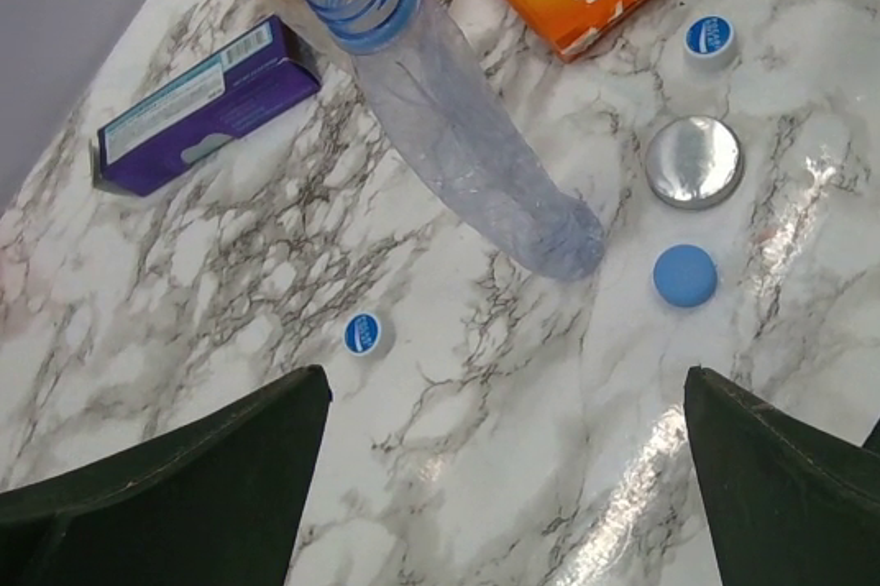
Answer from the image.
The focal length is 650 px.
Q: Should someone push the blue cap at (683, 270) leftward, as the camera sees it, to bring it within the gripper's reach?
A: Yes.
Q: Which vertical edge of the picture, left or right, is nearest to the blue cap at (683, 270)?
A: Right.
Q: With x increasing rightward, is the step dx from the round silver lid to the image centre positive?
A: No.
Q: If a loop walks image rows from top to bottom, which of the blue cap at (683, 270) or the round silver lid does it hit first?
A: The round silver lid.
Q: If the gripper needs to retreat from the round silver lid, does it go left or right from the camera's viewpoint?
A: Left.
